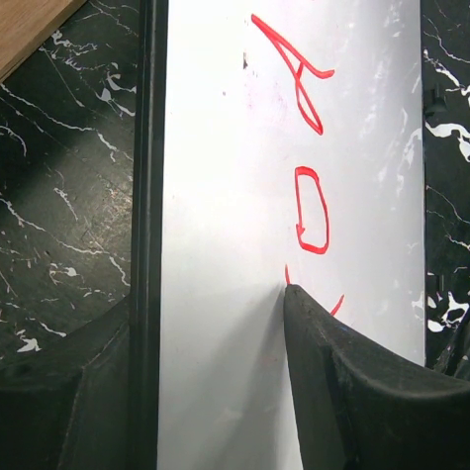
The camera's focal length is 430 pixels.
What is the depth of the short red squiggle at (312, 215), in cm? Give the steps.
Real size ~ 3.2 cm
Edge pixels: (311, 169), (313, 252)
Size in the image = sqrt((313 - 311)**2 + (252 - 169)**2) = 83 px
Distance = focal length * real size / size in the image = 430 * 3.2 / 83 = 16.6 cm
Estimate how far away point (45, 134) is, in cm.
29.9
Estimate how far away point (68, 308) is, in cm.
29.7
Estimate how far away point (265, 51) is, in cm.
14.1
